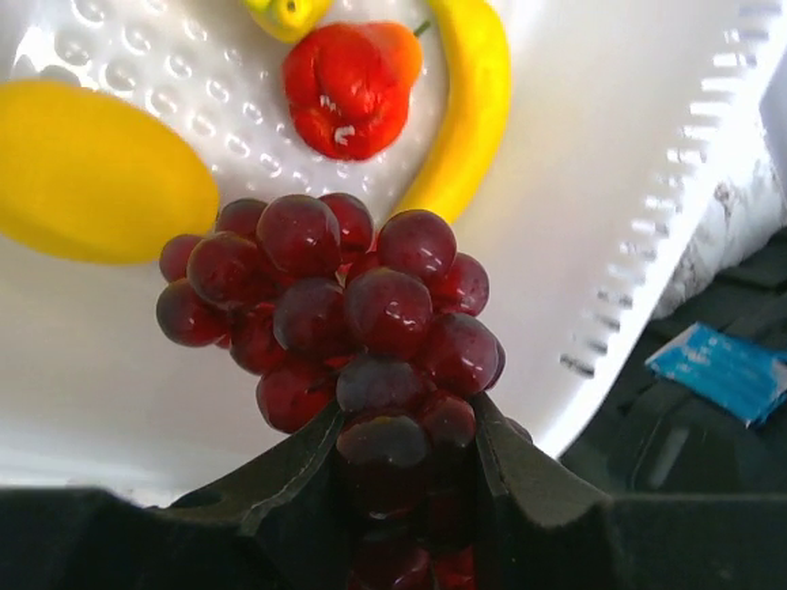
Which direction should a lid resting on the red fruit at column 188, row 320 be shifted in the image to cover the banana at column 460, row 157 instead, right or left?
right
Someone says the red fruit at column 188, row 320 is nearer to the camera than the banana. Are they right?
yes
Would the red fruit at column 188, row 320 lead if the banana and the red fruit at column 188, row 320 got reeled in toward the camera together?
yes
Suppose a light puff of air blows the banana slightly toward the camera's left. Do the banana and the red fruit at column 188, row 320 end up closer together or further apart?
closer together
